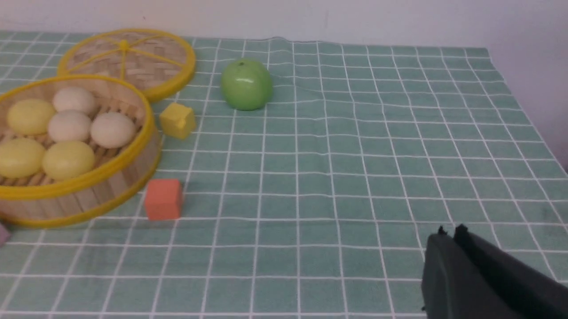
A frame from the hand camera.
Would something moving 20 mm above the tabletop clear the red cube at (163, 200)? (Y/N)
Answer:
N.
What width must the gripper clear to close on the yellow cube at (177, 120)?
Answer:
53 mm.
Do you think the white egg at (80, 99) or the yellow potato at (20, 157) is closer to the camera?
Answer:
The yellow potato.
